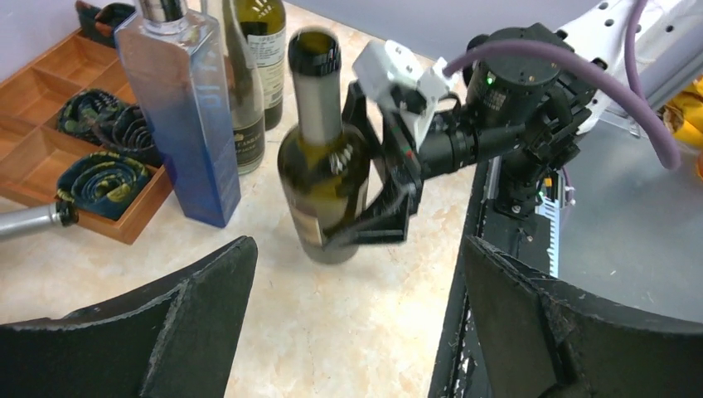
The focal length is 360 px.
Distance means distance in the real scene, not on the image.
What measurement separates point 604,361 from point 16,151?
23.89 inches

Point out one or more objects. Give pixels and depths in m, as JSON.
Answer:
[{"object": "green wine bottle", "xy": [323, 178], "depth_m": 0.264}]

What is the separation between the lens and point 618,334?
6.0 centimetres

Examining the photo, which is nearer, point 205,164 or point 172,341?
point 172,341

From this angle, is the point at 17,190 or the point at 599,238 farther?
the point at 599,238

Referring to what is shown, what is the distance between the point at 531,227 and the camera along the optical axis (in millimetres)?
583

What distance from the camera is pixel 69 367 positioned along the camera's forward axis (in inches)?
2.15

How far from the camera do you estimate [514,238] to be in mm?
567

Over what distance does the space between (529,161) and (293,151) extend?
448 mm

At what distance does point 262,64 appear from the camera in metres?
0.475

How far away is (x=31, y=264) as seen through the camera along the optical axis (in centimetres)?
41.6

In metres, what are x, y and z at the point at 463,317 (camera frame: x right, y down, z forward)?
(0.145, 0.163, 0.489)

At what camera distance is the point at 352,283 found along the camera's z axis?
1.582 ft

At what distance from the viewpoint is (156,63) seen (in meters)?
0.271

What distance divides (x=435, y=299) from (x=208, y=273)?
0.435 meters

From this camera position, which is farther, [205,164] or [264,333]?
[264,333]

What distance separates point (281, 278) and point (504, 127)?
323 mm

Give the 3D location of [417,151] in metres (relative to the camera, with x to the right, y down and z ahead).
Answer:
(0.047, -0.037, 0.280)
